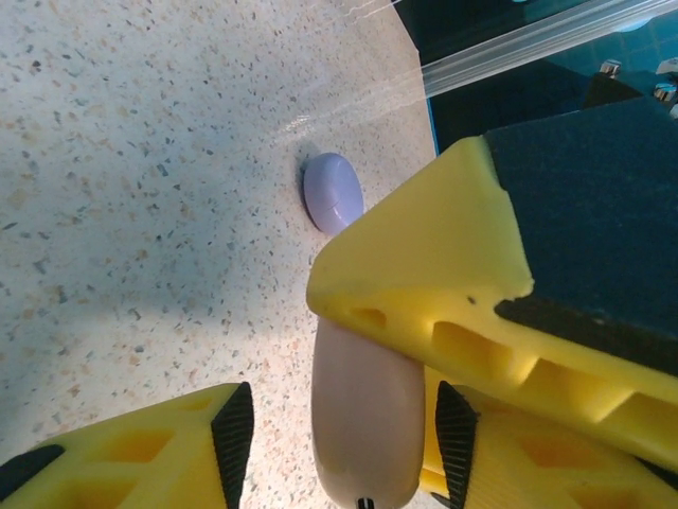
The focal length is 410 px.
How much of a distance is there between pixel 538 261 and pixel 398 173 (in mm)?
374

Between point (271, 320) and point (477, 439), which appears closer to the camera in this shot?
point (477, 439)

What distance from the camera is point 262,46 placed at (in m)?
0.222

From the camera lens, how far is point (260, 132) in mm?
205

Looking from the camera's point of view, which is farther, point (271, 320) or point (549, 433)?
point (271, 320)

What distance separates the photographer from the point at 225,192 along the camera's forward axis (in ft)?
0.565

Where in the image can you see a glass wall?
[498,53]

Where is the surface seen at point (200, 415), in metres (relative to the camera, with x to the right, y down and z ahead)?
(-0.026, 0.030, 0.076)

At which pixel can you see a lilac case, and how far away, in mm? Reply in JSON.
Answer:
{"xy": [333, 191], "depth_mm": 223}

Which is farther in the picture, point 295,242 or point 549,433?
point 295,242

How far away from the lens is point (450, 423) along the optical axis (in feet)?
0.271

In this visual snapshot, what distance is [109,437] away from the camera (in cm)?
6.9

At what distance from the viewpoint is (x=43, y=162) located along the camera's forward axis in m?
0.109

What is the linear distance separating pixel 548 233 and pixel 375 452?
0.050 meters

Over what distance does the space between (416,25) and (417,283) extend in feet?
2.092

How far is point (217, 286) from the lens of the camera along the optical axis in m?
0.158

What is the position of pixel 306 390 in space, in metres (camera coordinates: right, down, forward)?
(-0.015, 0.066, 0.198)

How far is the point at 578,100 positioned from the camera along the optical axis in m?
0.593

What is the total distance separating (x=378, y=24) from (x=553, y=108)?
12.48 inches
